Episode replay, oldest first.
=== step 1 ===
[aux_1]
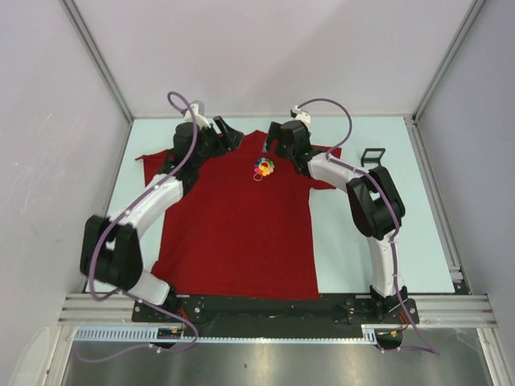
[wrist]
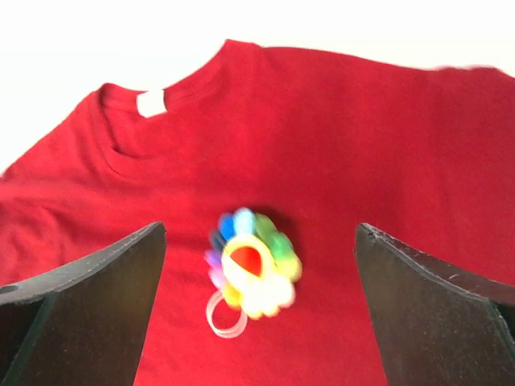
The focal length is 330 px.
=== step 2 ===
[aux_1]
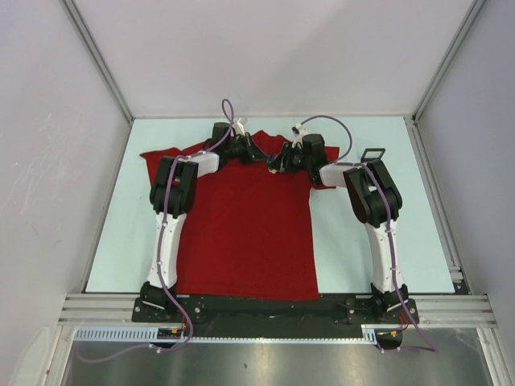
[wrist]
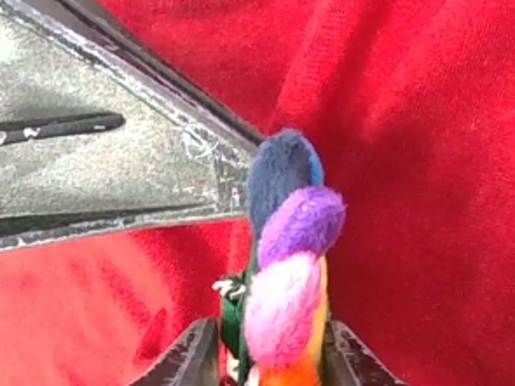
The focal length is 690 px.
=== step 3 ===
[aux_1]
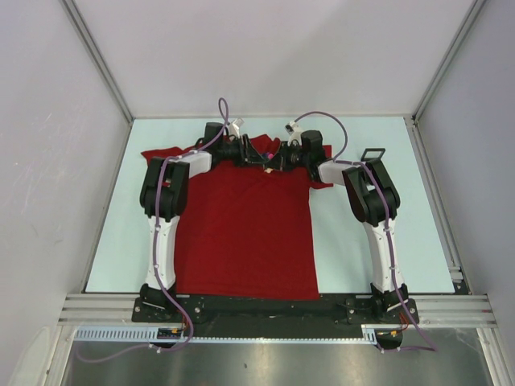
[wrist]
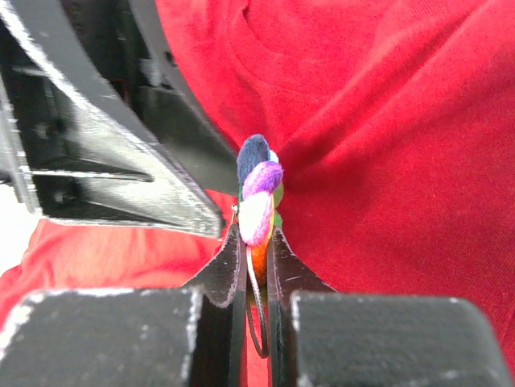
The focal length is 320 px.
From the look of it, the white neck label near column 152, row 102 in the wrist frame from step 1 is 0.286 m from the camera.
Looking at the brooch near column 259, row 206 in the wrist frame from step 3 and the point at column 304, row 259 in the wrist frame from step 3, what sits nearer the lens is the brooch near column 259, row 206 in the wrist frame from step 3.
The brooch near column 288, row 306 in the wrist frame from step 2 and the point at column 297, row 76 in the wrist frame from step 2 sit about 0.069 m from each other.
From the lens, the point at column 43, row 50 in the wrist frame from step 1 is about 0.376 m away.
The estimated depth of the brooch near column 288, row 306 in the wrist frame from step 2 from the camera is 0.113 m.
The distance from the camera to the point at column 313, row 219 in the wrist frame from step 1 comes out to 0.218 m.
